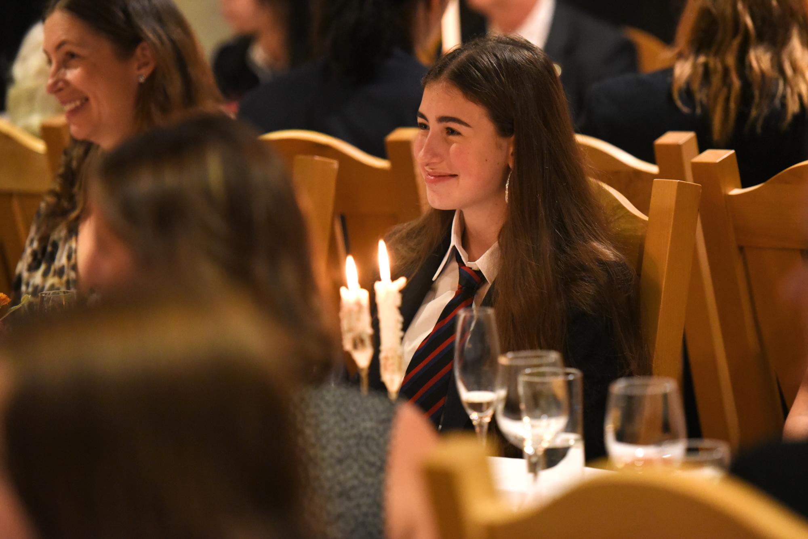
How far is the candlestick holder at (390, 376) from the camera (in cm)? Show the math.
Edge pixels: (390, 348), (395, 399)
True size ≈ 6.7 cm
Size in the image = √((395 - 390)² + (399 - 348)²) = 51 px
Focal length ≈ 3480 px
Depth = focal length × true size / size in the image = 3480 × 6.7 / 51 = 457.2 cm
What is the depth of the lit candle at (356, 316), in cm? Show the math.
Edge pixels: (349, 255), (363, 393)
True size ≈ 17.9 cm
Size in the image = √((363 - 349)² + (393 - 255)²) = 139 px
Depth = focal length × true size / size in the image = 3480 × 17.9 / 139 = 448.1 cm
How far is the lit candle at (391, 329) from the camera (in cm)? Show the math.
Edge pixels: (385, 244), (383, 382)
True size ≈ 17.9 cm
Size in the image = √((385 - 383)² + (382 - 244)²) = 138 px
Depth = focal length × true size / size in the image = 3480 × 17.9 / 138 = 451.4 cm
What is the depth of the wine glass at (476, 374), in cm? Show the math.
Edge pixels: (487, 307), (478, 436)
True size ≈ 16.9 cm
Size in the image = √((487 - 478)² + (436 - 307)²) = 129 px
Depth = focal length × true size / size in the image = 3480 × 16.9 / 129 = 455.9 cm
